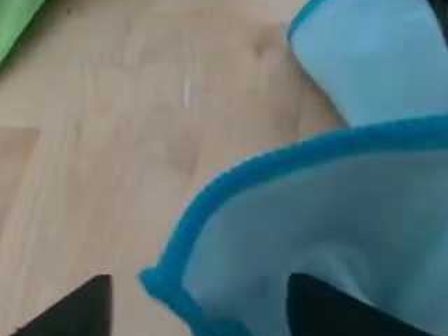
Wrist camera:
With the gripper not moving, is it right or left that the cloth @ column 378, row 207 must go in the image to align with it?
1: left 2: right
1
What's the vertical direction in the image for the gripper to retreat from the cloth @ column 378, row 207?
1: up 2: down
2
